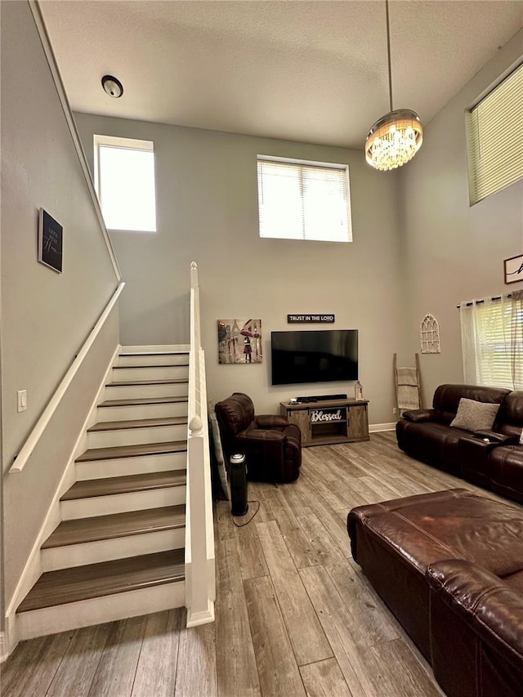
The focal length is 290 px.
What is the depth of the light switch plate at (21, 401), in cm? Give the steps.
Opposite edges: (22, 389), (22, 412)
Actual span ≈ 13.0 cm
Span in the image = 412 − 389 = 23 px
Distance from the camera = focal length × actual span ÷ span in the image = 290 × 13.0 ÷ 23 = 163.9 cm
